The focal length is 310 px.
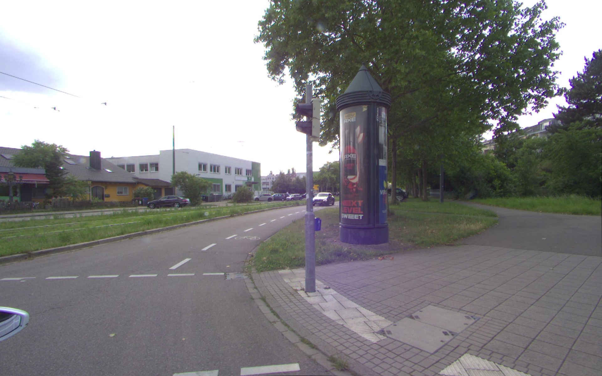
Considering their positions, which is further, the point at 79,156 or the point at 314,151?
the point at 79,156

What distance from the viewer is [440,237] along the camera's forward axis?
1070cm

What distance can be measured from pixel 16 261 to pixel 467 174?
4439 cm

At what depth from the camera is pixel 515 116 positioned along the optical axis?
14.2 metres

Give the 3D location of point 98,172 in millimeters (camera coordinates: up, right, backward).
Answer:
(2977, -29002, -44029)

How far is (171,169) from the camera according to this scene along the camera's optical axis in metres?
56.6

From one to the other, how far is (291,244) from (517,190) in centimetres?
3412

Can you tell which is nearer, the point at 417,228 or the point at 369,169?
the point at 369,169

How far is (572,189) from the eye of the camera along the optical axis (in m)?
27.2

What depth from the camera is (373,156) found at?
9020 mm

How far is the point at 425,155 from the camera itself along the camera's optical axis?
3766 cm

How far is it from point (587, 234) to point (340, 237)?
30.1 feet

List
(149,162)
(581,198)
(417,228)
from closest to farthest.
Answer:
(417,228)
(581,198)
(149,162)

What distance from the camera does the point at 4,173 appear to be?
2892cm

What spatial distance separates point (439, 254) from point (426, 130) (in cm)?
1251

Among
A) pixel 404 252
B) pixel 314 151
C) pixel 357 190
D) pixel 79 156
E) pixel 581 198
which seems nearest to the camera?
pixel 314 151

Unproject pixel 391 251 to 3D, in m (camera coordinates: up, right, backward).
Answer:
(-1.53, 2.50, -8.53)

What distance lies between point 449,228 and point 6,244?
14.7 m

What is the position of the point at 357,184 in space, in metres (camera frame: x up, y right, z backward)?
(0.27, 1.68, -9.15)

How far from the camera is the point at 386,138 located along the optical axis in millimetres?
9430

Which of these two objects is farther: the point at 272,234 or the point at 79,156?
the point at 79,156

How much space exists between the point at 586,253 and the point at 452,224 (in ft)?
20.0

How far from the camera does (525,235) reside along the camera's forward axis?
1113cm
